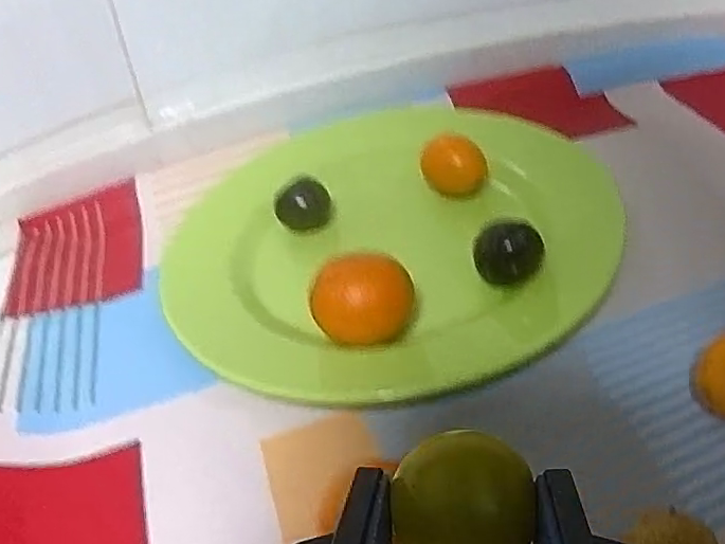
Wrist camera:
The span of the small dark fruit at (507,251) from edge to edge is 2.9cm.
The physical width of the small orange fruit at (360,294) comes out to 4.0cm.
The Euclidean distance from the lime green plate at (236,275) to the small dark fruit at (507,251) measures 12.8cm.
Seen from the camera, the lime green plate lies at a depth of 29.1cm.
